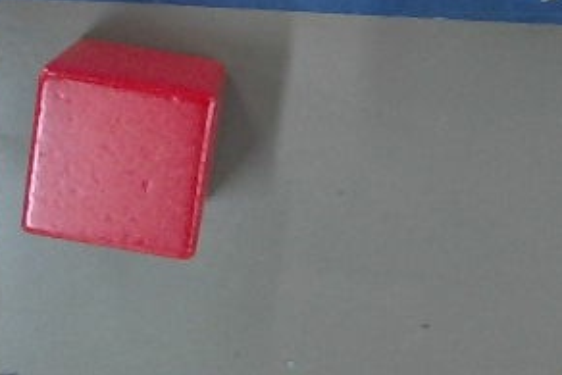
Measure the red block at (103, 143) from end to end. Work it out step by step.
Real size ≈ 4.8 cm
Opposite edges: (32, 132), (211, 161)
Size in pixels = sqrt((211 - 32)^2 + (161 - 132)^2) = 181 px
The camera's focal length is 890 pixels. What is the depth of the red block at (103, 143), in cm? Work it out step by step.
Depth = focal length * real size / size in pixels = 890 * 4.8 / 181 = 23.6 cm
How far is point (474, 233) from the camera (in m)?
0.293
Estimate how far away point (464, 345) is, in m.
0.300
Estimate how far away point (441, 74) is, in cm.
28.4
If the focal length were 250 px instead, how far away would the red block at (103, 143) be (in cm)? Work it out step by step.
Depth = focal length * real size / size in pixels = 250 * 4.8 / 181 = 6.6 cm
